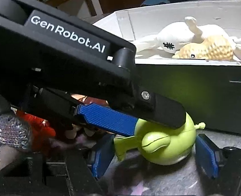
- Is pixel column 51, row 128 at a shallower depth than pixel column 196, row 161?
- No
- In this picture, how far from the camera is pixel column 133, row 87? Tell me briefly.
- Approximately 10.6 cm.
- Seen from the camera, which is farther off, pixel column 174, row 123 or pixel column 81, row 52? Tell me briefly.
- Pixel column 174, row 123 is further.
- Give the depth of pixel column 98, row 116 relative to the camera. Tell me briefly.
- Estimated at 17.0 cm.
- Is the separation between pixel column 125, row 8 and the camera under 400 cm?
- Yes
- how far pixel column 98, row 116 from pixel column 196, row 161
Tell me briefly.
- 9.0 cm or so.
